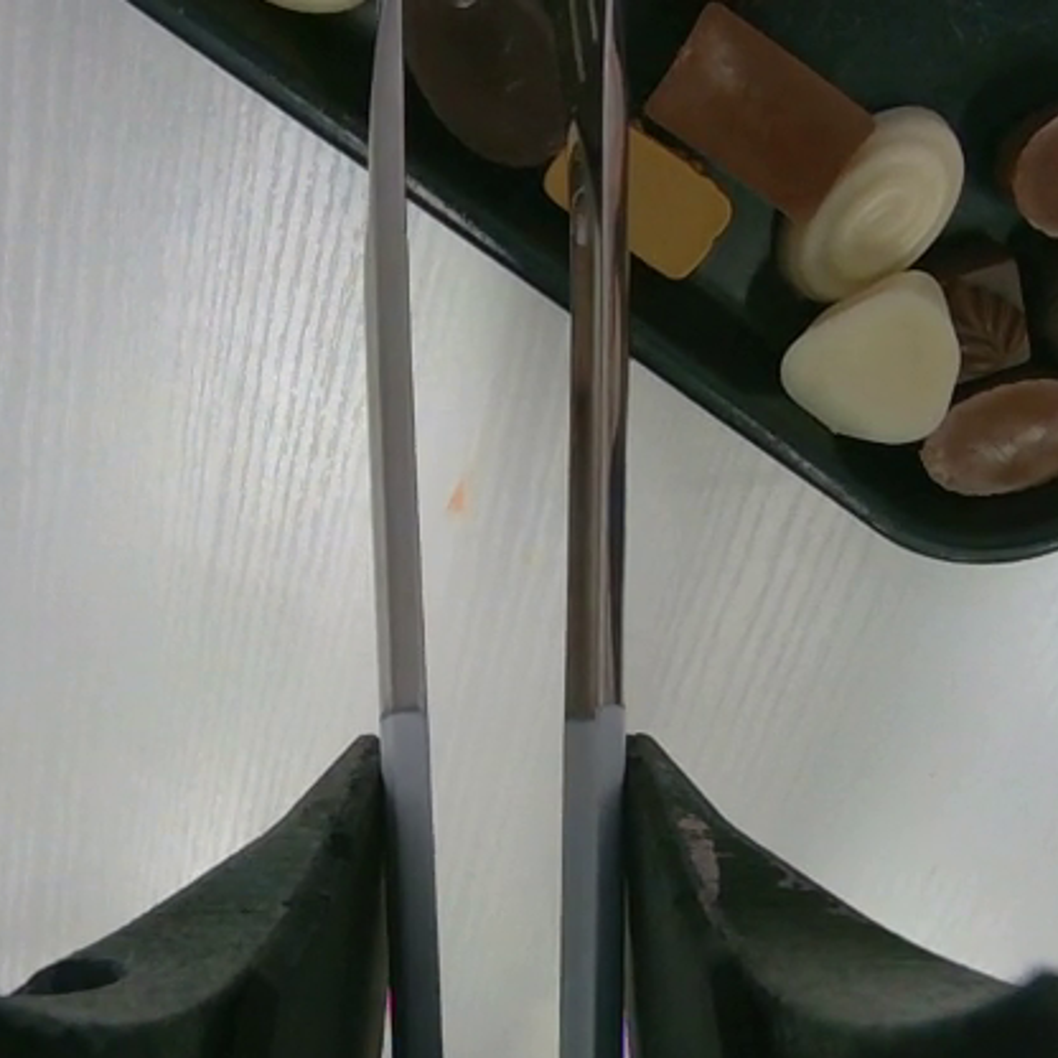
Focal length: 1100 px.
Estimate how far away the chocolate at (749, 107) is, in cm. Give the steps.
Real size ≈ 3.5 cm
Opposite edges: (679, 57), (840, 172)
Size in pixels = √((840 − 679)² + (172 − 57)²) = 198 px
Depth = focal length × real size ÷ size in pixels = 1100 × 3.5 ÷ 198 = 19.4 cm
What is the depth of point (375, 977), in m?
0.118
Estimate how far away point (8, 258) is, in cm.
21.9
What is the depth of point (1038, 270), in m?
0.205
